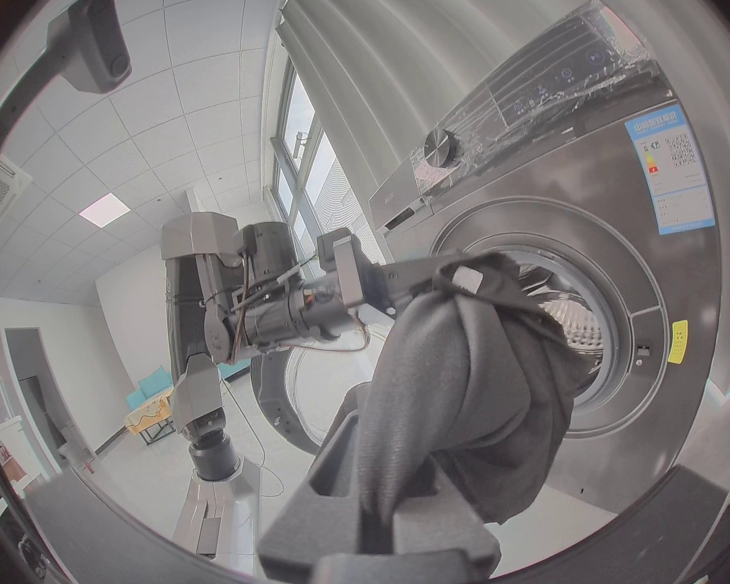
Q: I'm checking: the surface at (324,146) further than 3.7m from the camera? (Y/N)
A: N
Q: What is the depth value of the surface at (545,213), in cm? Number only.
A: 21
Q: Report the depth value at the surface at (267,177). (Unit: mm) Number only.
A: 3380
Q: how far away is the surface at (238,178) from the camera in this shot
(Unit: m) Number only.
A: 2.98
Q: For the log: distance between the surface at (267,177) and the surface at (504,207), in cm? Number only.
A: 409
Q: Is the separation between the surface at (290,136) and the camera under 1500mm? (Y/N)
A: N
